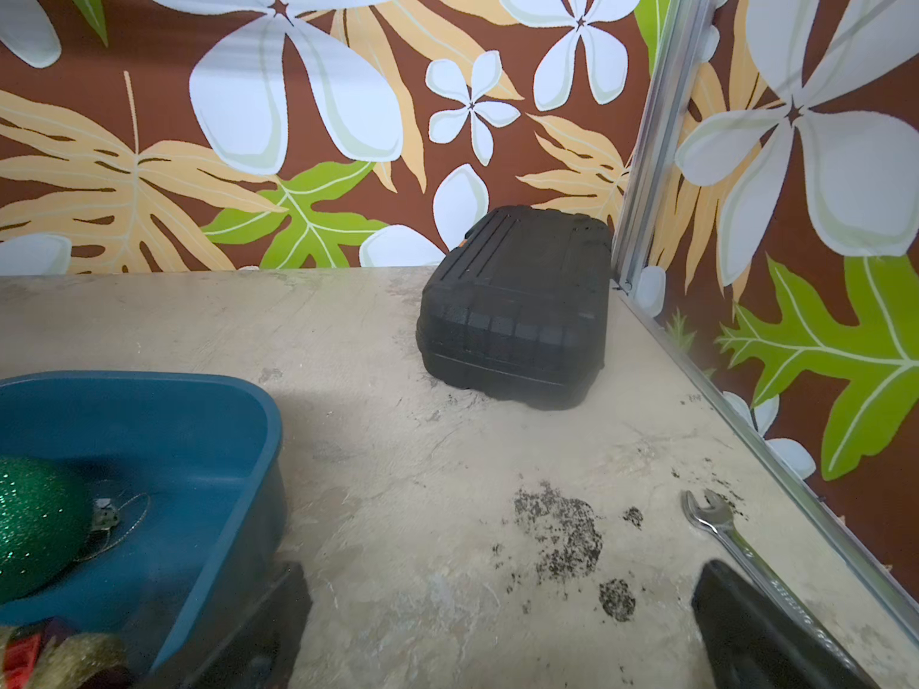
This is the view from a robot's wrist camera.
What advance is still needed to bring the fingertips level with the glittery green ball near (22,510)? Around 5.8 centimeters forward.
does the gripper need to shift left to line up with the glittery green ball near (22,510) yes
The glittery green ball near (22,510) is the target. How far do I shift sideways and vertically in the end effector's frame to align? It's 20.0 centimeters left and 4.0 centimeters down in the gripper's frame.
